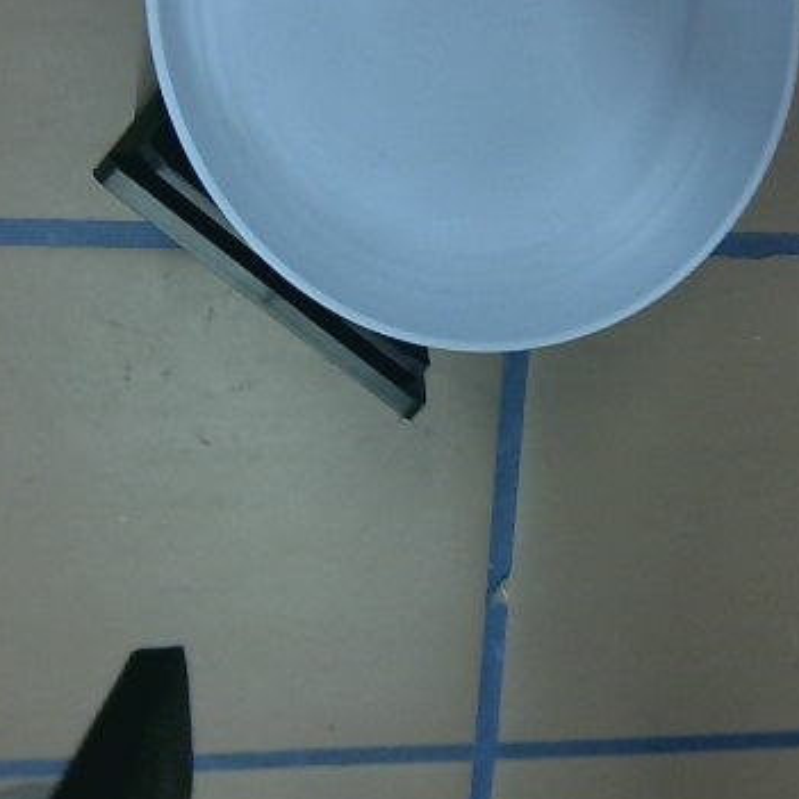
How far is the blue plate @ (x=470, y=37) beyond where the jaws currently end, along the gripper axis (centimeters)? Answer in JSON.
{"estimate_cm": 18.5}
